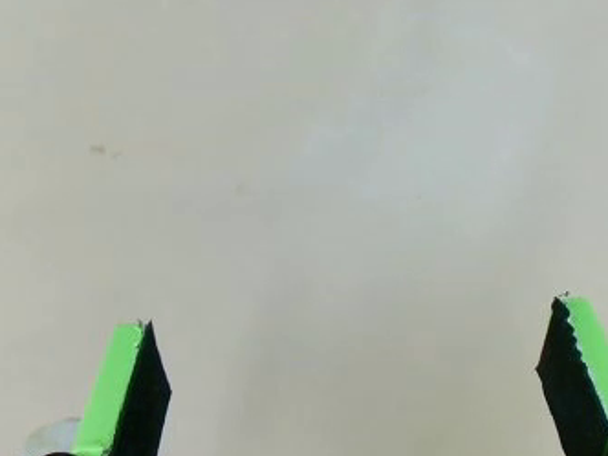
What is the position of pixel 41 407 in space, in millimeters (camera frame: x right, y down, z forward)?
(-168, 117, 395)

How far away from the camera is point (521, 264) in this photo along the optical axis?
350 mm

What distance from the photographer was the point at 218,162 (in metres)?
0.38

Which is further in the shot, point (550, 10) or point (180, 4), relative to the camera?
point (180, 4)

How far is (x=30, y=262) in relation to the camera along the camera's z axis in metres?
0.40

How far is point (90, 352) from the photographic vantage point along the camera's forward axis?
389mm

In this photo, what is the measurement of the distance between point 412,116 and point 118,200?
0.18 metres

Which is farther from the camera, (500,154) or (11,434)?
(11,434)

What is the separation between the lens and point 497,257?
0.35 metres

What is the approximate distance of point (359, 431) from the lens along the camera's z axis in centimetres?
36.4

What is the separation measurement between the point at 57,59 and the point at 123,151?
0.256 ft

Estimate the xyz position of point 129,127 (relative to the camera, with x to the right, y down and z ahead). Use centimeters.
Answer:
(-10.5, -5.9, 38.5)

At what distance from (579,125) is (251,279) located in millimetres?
203

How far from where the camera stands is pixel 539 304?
0.35 meters

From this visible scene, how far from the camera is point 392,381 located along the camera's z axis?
361 mm

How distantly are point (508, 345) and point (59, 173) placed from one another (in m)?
0.28

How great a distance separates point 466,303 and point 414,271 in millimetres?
33

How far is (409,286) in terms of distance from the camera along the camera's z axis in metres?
0.36

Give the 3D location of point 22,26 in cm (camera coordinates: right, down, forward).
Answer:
(-18.7, -12.9, 39.8)

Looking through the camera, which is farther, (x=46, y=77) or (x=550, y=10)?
(x=46, y=77)

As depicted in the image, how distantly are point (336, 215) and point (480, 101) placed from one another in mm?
102
